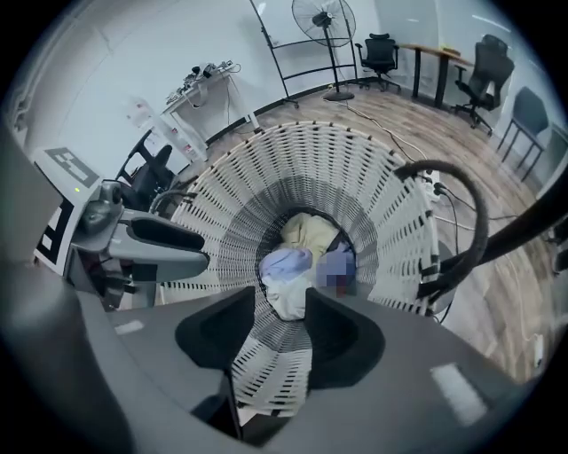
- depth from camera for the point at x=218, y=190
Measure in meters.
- Approximately 0.275 meters
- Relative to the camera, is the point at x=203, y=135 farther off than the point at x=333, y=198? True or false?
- True
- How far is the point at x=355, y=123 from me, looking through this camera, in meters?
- Approximately 0.855 meters
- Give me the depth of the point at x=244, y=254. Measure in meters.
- Approximately 0.385 meters
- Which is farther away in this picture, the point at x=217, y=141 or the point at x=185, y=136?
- The point at x=217, y=141
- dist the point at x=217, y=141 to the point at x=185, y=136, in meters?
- Approximately 0.587 meters
